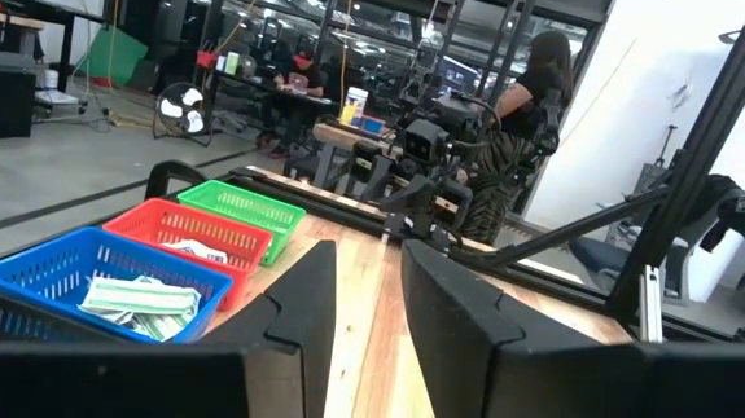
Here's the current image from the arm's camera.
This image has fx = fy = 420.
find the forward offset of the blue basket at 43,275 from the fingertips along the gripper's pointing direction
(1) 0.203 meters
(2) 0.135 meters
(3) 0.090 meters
1
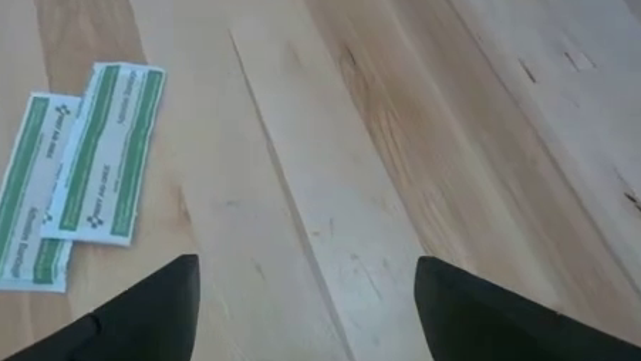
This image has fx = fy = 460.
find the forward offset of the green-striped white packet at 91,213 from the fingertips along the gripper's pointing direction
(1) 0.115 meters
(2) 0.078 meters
2
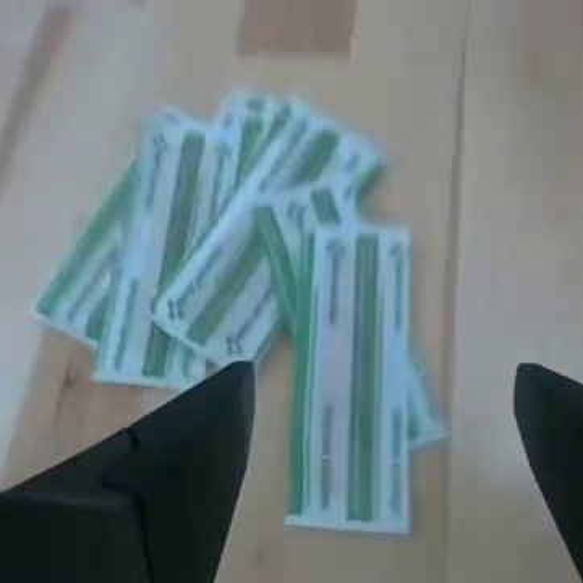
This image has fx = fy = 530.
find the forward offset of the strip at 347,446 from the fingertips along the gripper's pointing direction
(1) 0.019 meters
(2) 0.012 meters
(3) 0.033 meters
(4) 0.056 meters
3
